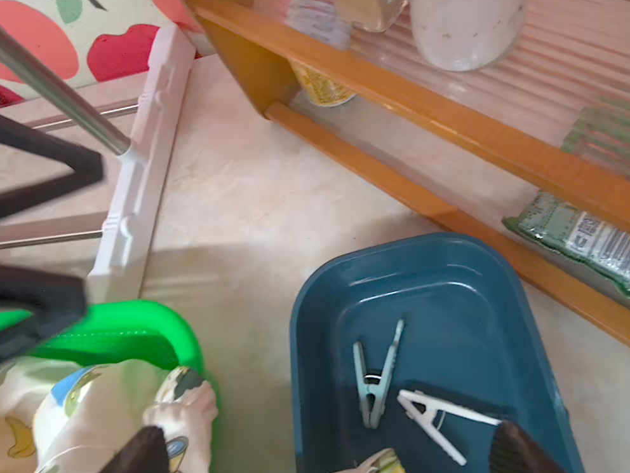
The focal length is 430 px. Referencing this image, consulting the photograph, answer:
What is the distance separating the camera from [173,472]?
0.773ft

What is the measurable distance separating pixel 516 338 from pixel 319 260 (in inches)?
7.10

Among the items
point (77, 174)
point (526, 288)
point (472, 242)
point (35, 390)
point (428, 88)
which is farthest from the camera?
point (35, 390)

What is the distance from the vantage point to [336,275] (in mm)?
341

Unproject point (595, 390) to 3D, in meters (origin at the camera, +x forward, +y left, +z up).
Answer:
(0.303, -0.198, -0.100)

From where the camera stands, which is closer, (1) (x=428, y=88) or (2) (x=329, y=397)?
(1) (x=428, y=88)

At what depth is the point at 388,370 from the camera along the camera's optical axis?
0.34m

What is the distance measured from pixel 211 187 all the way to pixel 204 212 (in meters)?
0.03

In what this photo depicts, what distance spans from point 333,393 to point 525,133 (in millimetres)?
235

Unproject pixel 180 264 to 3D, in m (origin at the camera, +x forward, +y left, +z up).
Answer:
(0.461, 0.142, -0.026)

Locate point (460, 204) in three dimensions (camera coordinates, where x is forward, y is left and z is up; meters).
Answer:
(0.380, -0.131, 0.028)

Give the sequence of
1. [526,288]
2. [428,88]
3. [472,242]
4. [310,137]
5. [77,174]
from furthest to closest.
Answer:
[310,137], [526,288], [472,242], [428,88], [77,174]

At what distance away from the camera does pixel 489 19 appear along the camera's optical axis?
22.1 cm

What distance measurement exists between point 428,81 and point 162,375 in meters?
0.28

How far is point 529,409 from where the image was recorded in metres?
0.30

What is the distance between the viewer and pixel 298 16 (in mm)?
319

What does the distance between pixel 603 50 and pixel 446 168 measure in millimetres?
174

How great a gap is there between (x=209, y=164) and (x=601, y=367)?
1.369ft

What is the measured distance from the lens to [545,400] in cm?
26.6

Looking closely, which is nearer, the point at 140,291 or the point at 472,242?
the point at 472,242

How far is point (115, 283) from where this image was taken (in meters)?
0.43

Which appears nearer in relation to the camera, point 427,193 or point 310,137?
point 427,193

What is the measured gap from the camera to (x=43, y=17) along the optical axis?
0.57 metres
